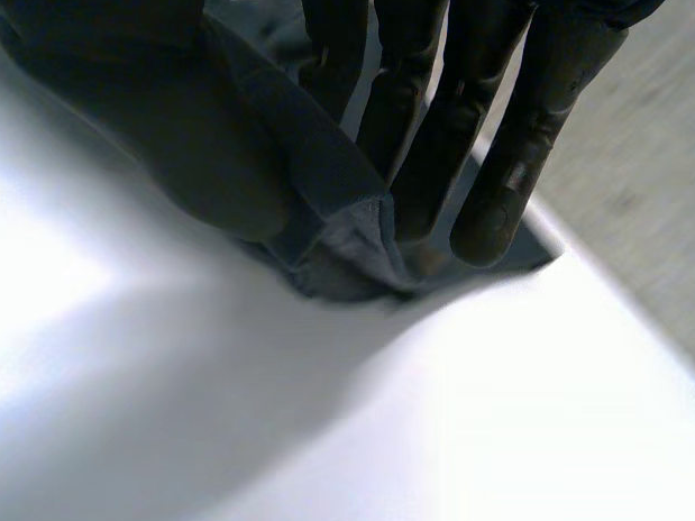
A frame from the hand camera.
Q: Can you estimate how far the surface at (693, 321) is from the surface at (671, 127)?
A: 226mm.
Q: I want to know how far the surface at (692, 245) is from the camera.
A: 504mm.
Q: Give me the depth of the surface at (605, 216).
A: 553mm.
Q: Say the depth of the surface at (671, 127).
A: 496mm.
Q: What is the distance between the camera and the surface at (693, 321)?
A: 516mm.
